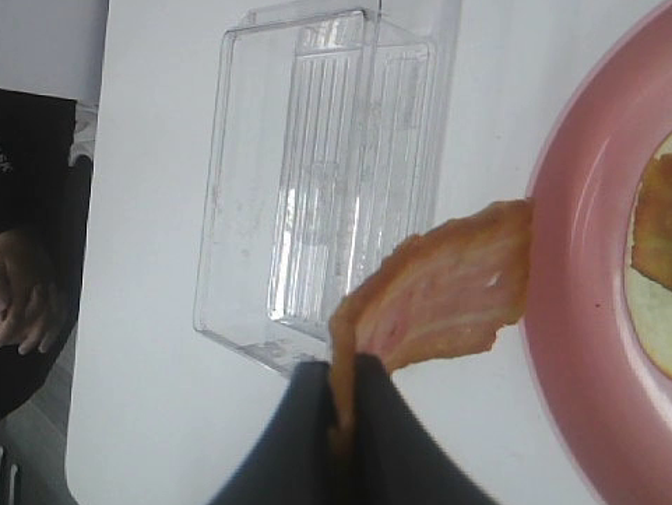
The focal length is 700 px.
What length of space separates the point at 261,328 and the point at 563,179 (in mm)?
238

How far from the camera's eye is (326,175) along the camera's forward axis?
408mm

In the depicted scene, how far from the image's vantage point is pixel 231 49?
41.7cm

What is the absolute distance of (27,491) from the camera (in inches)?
111.15

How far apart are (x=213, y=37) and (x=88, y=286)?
29.8 cm

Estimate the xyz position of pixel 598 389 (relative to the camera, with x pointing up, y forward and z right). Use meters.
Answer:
(-0.050, 0.263, 0.097)

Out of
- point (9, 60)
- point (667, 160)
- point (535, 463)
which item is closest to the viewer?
point (667, 160)

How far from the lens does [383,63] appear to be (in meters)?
0.371

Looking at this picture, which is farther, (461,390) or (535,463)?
(461,390)

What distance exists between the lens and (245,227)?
46.7 cm

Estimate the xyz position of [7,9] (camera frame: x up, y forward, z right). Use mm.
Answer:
(227, 644, -306)

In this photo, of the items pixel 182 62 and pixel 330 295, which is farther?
pixel 182 62

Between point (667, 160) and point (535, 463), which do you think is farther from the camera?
point (535, 463)

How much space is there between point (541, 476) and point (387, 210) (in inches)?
5.78

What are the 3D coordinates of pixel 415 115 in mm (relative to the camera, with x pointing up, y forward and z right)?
(70, 355, 41)

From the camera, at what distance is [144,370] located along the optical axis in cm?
58.6

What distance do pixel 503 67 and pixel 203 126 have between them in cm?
27.0

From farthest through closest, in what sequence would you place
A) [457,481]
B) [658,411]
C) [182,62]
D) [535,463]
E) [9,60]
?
1. [9,60]
2. [182,62]
3. [535,463]
4. [658,411]
5. [457,481]

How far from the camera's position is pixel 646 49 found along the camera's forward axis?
0.246m

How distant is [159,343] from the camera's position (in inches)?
22.28

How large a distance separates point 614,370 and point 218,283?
262mm

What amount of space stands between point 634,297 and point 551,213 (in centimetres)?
4.5

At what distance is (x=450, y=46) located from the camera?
342 mm
